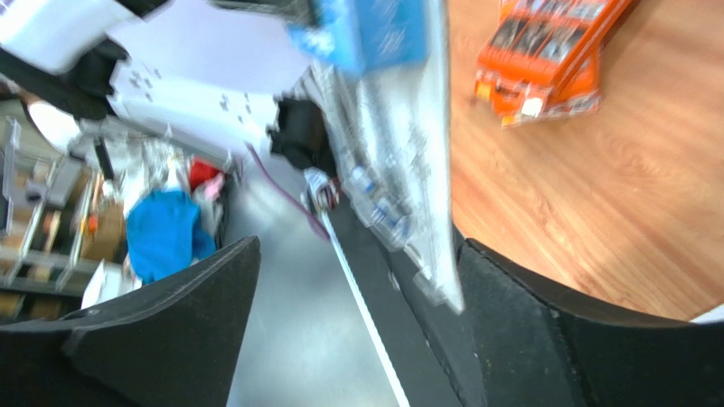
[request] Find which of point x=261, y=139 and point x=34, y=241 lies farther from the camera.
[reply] point x=34, y=241
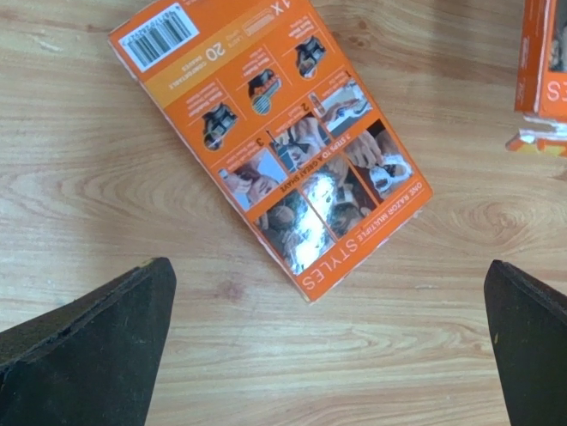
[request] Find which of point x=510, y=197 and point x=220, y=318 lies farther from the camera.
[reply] point x=510, y=197
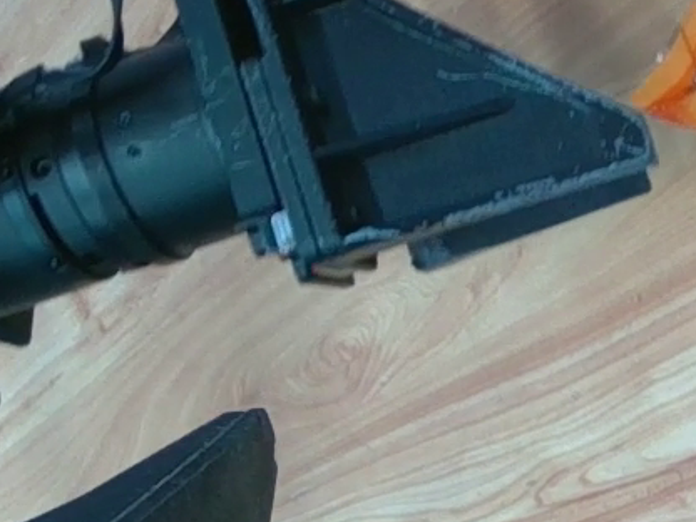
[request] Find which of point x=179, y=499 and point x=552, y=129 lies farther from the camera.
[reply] point x=552, y=129
